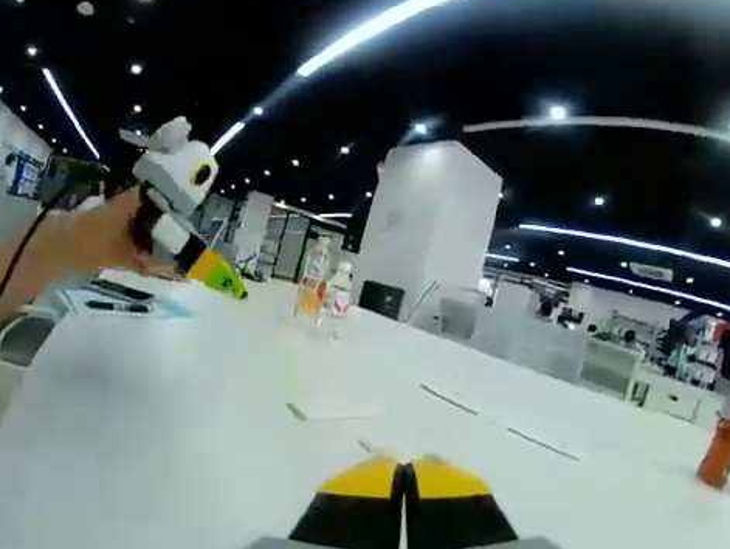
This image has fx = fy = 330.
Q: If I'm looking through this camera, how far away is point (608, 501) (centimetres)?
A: Around 20.0 centimetres
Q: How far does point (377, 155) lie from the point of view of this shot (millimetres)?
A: Around 4339 millimetres
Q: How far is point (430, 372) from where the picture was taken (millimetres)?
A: Around 622 millimetres
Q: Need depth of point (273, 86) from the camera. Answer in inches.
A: Around 126.5 inches
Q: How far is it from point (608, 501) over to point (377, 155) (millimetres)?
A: Around 4548 millimetres
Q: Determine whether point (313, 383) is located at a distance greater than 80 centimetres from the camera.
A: No
